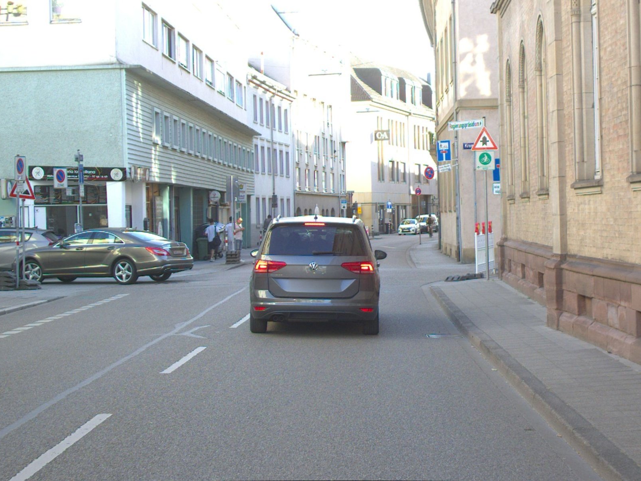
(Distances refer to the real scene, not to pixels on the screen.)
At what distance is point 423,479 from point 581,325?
327 inches

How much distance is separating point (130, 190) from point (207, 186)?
16.1m

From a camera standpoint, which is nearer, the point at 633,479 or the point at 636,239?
the point at 633,479

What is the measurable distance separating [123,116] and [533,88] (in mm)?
19512

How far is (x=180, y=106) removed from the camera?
4993 cm

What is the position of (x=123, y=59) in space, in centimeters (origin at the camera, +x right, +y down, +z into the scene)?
(-610, -554, 4243)

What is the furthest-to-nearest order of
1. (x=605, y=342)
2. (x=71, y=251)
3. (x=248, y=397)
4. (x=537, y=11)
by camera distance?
(x=71, y=251), (x=537, y=11), (x=605, y=342), (x=248, y=397)

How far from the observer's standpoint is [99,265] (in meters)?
34.9

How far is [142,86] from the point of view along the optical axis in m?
42.9

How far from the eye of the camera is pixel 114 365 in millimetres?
14368

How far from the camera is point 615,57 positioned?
14779mm

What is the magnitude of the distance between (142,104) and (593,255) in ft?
92.9

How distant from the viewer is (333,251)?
17.9m

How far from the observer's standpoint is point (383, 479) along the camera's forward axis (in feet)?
26.9

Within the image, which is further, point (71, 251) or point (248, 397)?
point (71, 251)

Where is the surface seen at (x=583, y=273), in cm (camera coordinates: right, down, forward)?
(314, 40, 1636)

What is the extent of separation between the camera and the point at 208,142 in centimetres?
5622

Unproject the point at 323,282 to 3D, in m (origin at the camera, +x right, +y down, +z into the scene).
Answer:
(0.05, 0.54, 17.86)

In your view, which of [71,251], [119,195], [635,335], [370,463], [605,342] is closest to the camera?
[370,463]

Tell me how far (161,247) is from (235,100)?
3431 cm

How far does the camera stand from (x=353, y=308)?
17734 mm

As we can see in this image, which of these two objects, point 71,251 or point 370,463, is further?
point 71,251

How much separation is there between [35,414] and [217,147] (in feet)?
160
